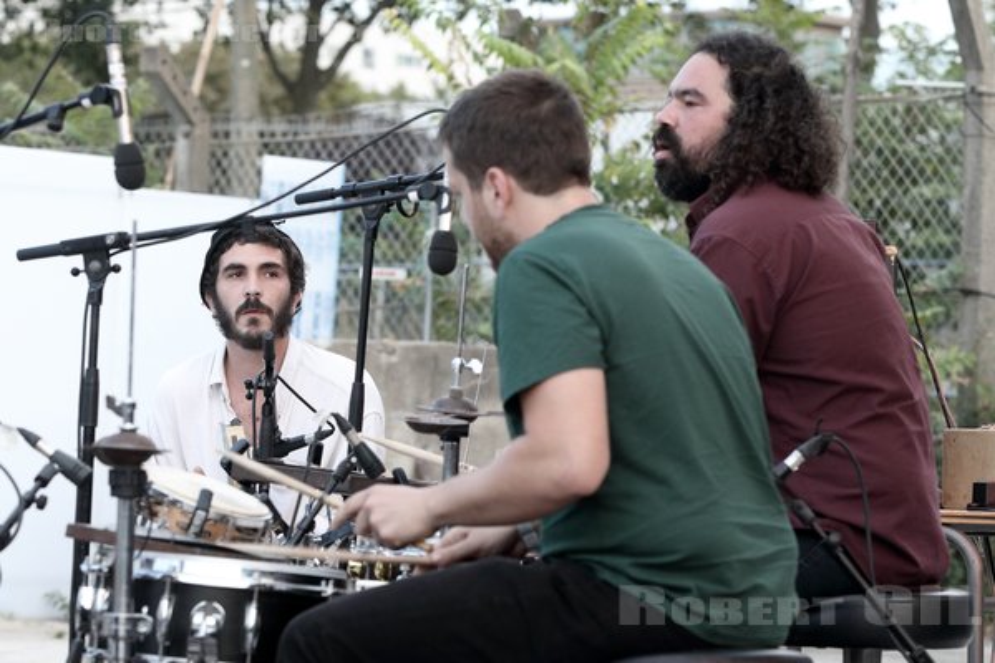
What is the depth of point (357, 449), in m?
3.84
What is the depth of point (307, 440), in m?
4.45
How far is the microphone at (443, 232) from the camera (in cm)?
470.1
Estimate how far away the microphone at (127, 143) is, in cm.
393.8
